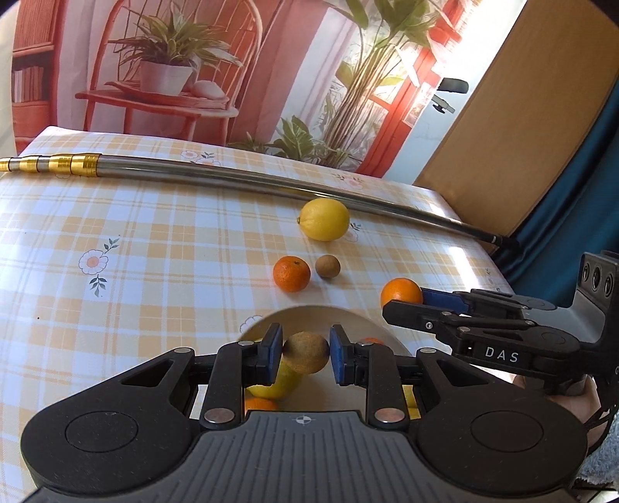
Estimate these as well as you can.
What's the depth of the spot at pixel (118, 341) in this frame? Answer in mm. 189 millimetres
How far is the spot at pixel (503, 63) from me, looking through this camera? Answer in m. 0.456 metres
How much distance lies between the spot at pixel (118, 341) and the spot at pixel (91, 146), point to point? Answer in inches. 12.7 inches
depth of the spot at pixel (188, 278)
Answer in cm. 25.6 centimetres
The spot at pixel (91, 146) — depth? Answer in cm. 32.4 centimetres
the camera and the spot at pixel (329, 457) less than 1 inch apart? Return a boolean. False
